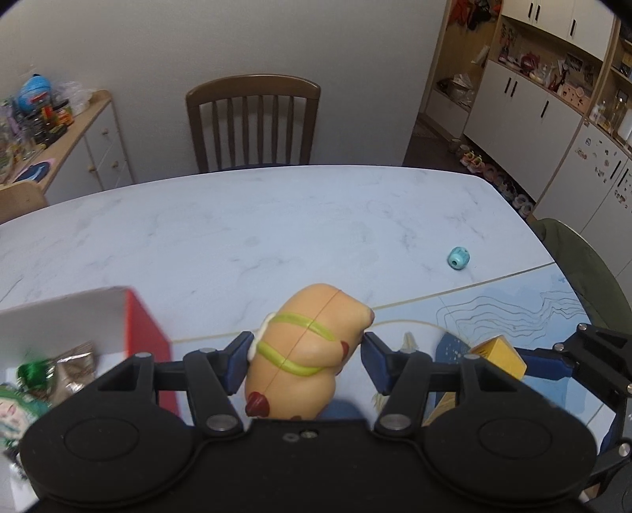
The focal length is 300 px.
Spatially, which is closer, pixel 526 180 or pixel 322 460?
pixel 322 460

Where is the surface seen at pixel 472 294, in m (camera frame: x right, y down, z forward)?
(0.227, 0.035, 0.367)

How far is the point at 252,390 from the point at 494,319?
0.358 metres

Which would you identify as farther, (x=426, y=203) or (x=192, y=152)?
(x=192, y=152)

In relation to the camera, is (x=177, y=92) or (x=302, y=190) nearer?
(x=302, y=190)

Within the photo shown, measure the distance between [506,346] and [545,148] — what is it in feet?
7.092

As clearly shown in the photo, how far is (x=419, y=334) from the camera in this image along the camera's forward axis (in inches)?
12.75

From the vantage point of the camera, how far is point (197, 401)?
6.6 centimetres

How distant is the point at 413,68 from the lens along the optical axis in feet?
3.148

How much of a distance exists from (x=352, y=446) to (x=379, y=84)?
1.262 metres

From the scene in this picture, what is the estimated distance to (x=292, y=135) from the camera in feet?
3.333

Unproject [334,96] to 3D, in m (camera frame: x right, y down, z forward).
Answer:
(0.096, -0.677, 1.006)

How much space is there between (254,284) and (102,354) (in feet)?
0.663

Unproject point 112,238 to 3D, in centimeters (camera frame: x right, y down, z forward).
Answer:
(-29.4, -4.5, 36.6)

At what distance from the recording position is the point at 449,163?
2.115m

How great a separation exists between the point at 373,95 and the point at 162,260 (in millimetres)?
1079

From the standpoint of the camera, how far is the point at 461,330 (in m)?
0.330

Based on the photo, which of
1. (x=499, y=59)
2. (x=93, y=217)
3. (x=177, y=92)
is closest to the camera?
(x=93, y=217)

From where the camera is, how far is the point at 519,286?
15.22 inches

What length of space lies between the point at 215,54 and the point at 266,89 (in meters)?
0.234

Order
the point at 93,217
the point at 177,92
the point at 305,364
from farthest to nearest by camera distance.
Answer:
the point at 177,92 → the point at 93,217 → the point at 305,364

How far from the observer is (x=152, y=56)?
0.681 m

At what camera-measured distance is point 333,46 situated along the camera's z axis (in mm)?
837
